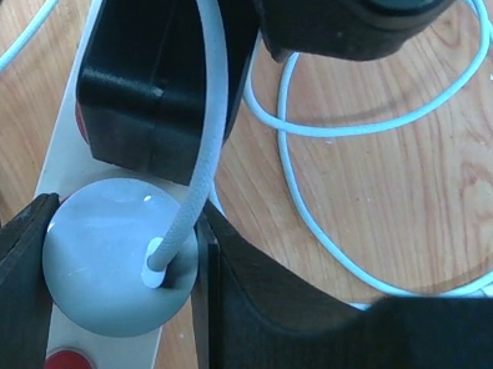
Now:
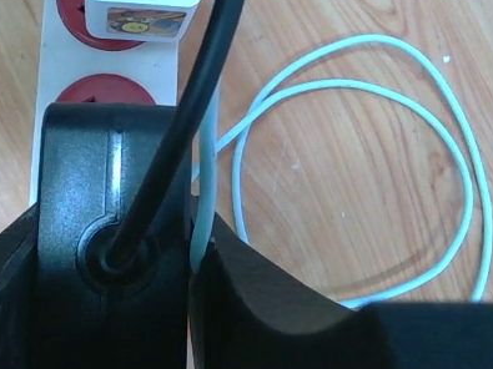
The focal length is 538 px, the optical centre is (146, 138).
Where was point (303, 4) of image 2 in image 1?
out of view
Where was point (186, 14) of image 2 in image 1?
out of view
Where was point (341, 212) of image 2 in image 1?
[367, 196]
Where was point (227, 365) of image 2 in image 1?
on the gripper
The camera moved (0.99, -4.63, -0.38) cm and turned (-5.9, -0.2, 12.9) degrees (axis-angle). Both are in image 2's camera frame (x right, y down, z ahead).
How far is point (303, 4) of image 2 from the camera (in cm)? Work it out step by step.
In image 1: out of view, so can't triangulate
Estimated depth ≈ 21.6 cm
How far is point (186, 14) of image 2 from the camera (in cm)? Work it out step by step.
In image 1: out of view, so can't triangulate
Estimated depth ≈ 15.0 cm
